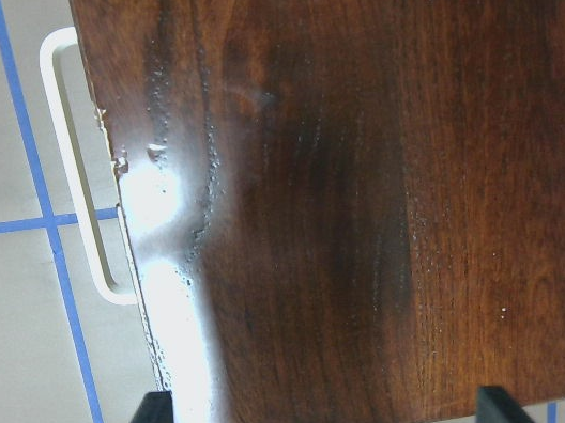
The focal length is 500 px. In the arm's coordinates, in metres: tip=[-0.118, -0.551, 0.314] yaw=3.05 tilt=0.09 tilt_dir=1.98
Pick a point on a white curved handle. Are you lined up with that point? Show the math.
White curved handle: at (61, 38)
Spot straight below the gripper: (297, 289)
Error right in the picture ≈ -0.128 m
Error up in the picture ≈ 0.138 m
Picture right, in the arm's axes = (cos(yaw), sin(yaw)) = (cos(3.05), sin(3.05)) = (-0.996, 0.091)
Picture up, in the arm's axes = (-sin(yaw), cos(yaw)) = (-0.091, -0.996)
Move = error right × picture right + error up × picture up = -0.128 × (-0.996, 0.091) + 0.138 × (-0.091, -0.996) = (0.115, -0.149) m
New position = tip + move = (-0.118, -0.551) + (0.115, -0.149) = (-0.003, -0.700) m
Length of the move = √(0.115² + (-0.149)²) = 0.188 m
Lined up (within 0.02 m)? 0.188 ≥ 0.02, so no
